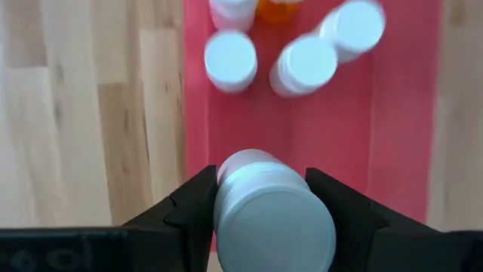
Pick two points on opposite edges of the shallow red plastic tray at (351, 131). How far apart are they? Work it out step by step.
Real size ~ 21.0 cm
Edge pixels: (186, 110), (432, 110)
Size in pixels = 432 - 186 = 246 px
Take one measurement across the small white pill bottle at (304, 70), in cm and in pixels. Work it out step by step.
Real size ~ 3.7 cm
Edge pixels: (287, 45), (317, 88)
Size in pixels = sqrt((317 - 287)**2 + (88 - 45)**2) = 52 px
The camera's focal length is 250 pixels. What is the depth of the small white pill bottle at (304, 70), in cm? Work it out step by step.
Distance from the camera = focal length * real size / size in pixels = 250 * 3.7 / 52 = 17.8 cm
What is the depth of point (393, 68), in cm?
22.1
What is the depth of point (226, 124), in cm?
24.4
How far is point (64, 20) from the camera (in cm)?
22.8
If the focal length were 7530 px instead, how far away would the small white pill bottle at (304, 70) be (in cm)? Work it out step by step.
Distance from the camera = focal length * real size / size in pixels = 7530 * 3.7 / 52 = 535.8 cm
